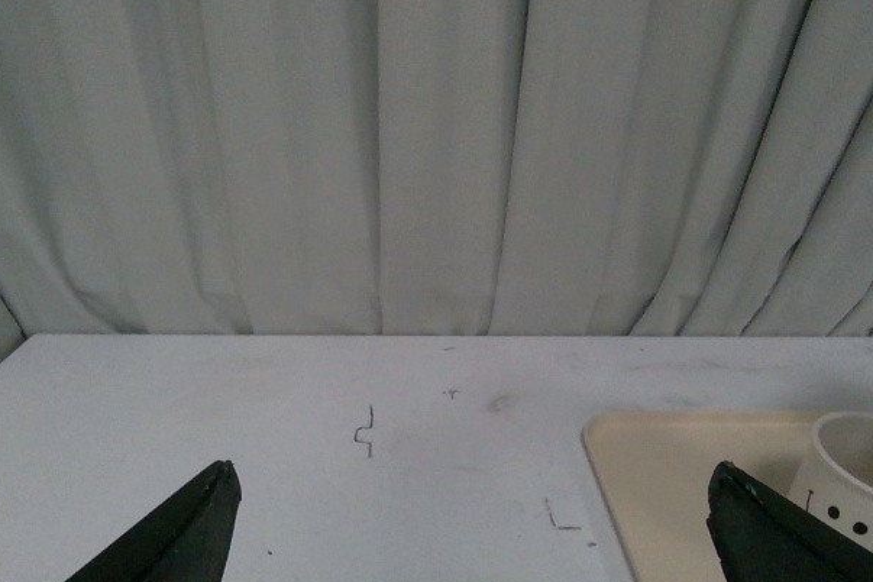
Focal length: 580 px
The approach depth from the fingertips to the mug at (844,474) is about seven inches.
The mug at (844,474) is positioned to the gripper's right.
